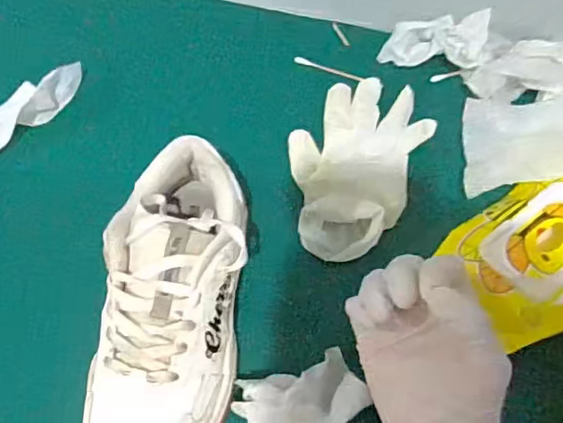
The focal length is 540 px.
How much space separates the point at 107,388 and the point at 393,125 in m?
0.344

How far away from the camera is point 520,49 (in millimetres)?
545

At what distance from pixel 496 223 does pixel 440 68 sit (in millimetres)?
194

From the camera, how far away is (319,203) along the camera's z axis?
47.1 cm

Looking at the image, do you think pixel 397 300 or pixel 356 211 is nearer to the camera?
pixel 397 300

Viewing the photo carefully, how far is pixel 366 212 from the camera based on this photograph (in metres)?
0.456

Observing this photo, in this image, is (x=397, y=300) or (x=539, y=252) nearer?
(x=397, y=300)

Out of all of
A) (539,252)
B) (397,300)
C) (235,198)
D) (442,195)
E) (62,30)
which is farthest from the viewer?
(62,30)

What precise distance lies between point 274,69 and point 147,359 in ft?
1.133

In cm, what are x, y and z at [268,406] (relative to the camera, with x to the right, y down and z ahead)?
(-1.1, 14.1, 37.8)

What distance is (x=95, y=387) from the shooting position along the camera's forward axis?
1.128 feet

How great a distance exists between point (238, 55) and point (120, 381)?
0.376 m

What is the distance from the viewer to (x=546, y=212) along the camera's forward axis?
445 millimetres

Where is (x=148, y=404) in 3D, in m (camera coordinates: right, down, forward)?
(-0.087, 0.126, 0.336)

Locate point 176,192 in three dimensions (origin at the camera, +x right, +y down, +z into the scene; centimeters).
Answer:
(-8.9, -1.5, 44.4)

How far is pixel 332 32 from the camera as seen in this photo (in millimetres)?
580

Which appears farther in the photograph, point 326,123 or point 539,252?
point 326,123

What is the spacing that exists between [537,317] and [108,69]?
46.1cm

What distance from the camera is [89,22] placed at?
59.4cm

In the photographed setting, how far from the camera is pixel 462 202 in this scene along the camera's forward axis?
473 mm

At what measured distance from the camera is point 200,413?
35.6 cm

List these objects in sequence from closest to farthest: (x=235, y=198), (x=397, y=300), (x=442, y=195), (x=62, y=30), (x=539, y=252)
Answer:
1. (x=397, y=300)
2. (x=235, y=198)
3. (x=539, y=252)
4. (x=442, y=195)
5. (x=62, y=30)

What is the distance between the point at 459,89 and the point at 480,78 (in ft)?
0.066
